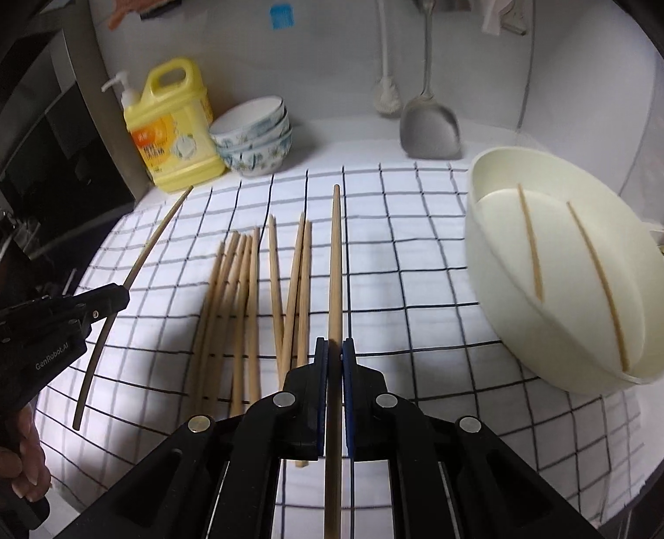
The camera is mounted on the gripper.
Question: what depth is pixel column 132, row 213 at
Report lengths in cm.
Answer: Roughly 40.0 cm from the viewpoint.

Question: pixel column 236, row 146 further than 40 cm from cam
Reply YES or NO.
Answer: NO

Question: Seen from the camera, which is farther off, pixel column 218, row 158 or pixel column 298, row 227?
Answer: Pixel column 218, row 158 lies farther out.

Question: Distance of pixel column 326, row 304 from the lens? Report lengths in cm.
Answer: The camera is 23.0 cm from pixel column 326, row 304.

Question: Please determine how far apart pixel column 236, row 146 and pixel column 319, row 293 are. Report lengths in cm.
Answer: roughly 23.7 cm

